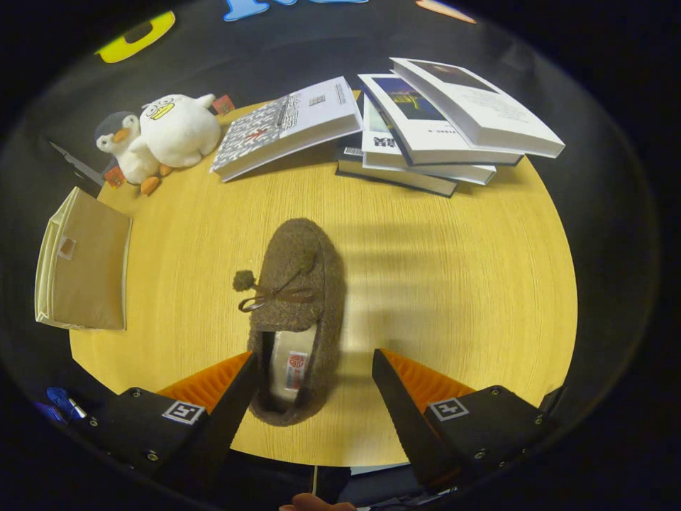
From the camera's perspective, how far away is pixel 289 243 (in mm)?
216

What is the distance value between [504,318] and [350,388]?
203mm

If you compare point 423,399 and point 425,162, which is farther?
point 425,162

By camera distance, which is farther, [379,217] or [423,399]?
[379,217]

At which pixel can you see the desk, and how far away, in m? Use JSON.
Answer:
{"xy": [458, 284], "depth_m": 0.239}

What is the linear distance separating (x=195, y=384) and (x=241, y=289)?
18.8 cm

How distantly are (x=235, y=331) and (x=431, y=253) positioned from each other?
0.844 feet

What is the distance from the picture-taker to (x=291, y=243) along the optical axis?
0.215 m

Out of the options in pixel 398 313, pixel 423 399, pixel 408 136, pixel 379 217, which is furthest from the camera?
pixel 379 217

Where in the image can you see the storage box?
[81,266]

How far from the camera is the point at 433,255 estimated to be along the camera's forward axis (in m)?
0.253

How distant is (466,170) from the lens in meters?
0.219

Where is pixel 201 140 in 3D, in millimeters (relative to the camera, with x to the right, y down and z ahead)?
(-248, -251, 324)

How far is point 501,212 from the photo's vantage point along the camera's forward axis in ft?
0.851

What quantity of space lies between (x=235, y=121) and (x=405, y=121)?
0.324 metres

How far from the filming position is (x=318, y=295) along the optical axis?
0.623ft

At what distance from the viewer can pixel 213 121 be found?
0.324 meters

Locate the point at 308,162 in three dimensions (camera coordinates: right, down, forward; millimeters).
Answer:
(-44, -159, 317)

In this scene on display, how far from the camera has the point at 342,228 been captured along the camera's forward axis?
0.276 metres
